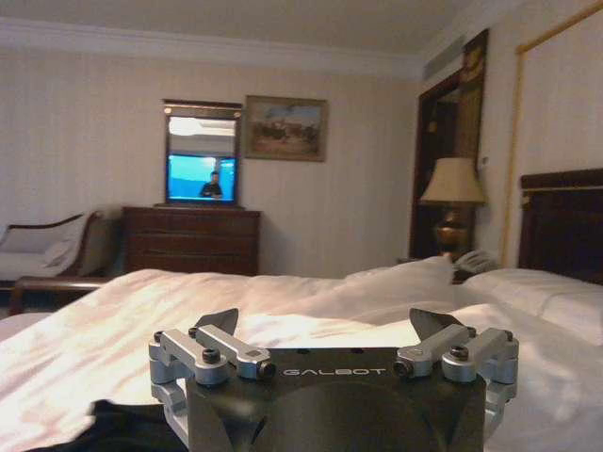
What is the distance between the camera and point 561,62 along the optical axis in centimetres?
194.7

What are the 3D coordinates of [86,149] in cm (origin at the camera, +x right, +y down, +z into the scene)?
(-200.9, -76.0, 342.2)

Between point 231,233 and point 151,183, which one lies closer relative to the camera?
point 231,233

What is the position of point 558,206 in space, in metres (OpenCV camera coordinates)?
(1.289, -0.125, 1.873)

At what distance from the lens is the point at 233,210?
3.18 m

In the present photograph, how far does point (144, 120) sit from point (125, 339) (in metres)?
3.02

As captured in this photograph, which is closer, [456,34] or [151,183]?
[456,34]

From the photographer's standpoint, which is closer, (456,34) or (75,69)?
(456,34)

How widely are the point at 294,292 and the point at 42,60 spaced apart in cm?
344.7

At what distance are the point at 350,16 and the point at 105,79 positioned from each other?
7.425 feet

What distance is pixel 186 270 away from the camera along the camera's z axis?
3.15 m

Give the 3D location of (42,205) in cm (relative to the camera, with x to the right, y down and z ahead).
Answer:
(-240.7, -23.6, 341.4)

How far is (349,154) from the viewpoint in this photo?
12.212ft

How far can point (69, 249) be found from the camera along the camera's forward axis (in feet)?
9.42

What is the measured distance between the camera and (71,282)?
1736 mm

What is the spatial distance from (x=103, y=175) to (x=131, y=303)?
2.64 m

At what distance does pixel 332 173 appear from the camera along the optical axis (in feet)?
12.20

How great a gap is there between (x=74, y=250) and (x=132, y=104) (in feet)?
4.78

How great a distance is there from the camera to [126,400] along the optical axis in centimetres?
67.9

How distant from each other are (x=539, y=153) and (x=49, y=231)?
12.744 feet

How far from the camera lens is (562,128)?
75.37 inches
